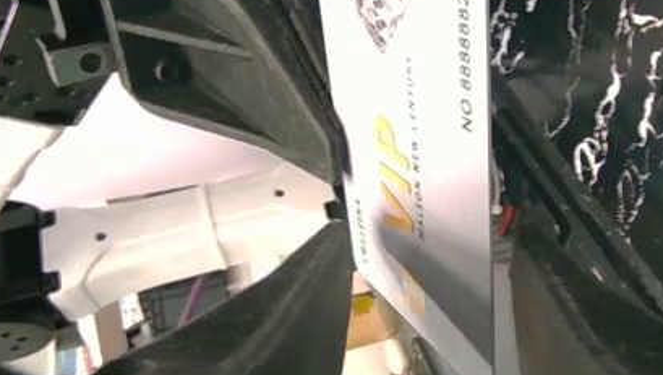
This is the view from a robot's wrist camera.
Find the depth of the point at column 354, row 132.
150 mm
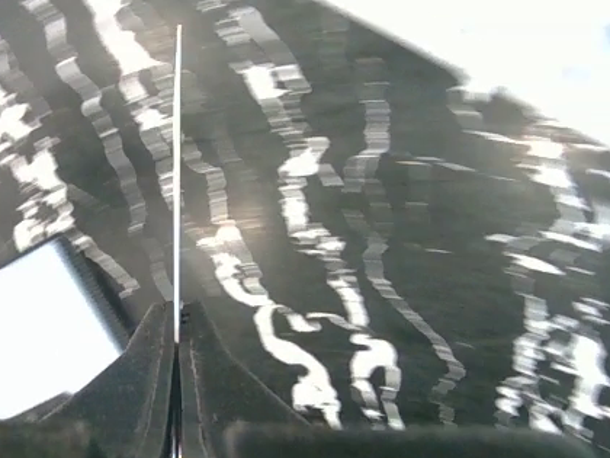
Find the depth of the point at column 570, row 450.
36 mm
